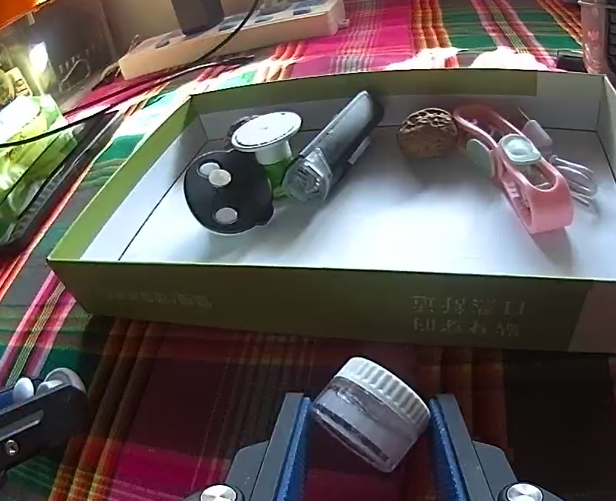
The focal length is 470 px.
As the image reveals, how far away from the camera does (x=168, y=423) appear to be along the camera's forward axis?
15.3 cm

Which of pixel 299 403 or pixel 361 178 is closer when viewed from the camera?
pixel 299 403

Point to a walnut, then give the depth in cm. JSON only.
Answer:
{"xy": [427, 131], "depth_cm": 20.7}

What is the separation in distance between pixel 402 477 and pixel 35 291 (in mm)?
223

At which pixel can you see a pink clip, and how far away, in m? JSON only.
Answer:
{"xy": [526, 172], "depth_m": 0.174}

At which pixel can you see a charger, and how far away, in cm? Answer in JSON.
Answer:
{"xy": [196, 2], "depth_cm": 44.1}

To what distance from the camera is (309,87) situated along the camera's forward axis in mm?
251

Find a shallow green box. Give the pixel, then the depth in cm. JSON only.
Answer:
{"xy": [338, 305], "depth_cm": 14.4}

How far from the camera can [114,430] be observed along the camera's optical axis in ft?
0.513

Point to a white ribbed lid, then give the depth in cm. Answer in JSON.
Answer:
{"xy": [390, 388], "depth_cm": 10.7}

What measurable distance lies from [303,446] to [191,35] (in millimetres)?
481

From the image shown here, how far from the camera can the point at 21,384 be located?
149 millimetres

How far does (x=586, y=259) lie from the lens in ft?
0.515

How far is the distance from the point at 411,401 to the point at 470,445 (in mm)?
20

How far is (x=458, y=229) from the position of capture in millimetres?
185

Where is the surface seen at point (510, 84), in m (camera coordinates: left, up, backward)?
(-0.101, 0.088, -0.215)

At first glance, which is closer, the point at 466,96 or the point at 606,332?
the point at 606,332

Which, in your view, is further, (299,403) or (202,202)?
(202,202)

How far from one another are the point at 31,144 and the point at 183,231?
0.239 metres

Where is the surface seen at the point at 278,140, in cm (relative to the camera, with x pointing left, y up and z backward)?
(1.4, 5.0, -20.8)

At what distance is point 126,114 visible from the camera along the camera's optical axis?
395mm

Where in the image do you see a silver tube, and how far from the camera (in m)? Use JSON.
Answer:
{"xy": [333, 148], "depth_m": 0.209}

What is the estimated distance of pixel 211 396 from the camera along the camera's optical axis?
6.22 inches
